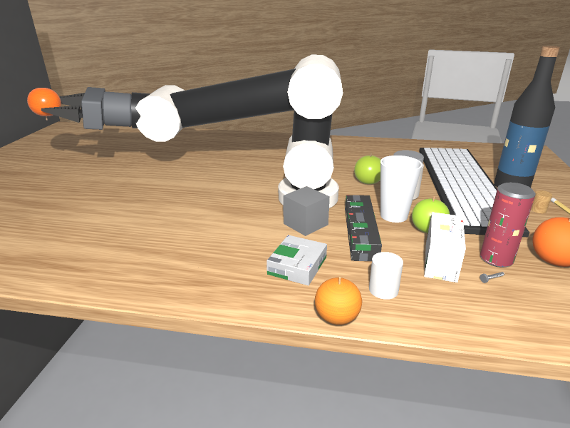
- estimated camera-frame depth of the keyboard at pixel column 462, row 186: 93.2 cm.
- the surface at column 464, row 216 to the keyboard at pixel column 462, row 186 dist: 14.5 cm.
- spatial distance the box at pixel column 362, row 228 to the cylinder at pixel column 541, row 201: 39.8 cm.
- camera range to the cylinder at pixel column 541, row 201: 84.5 cm.
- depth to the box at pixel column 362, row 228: 74.0 cm.
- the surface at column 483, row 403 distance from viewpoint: 133.7 cm.
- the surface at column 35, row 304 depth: 63.7 cm.
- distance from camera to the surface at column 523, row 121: 87.3 cm.
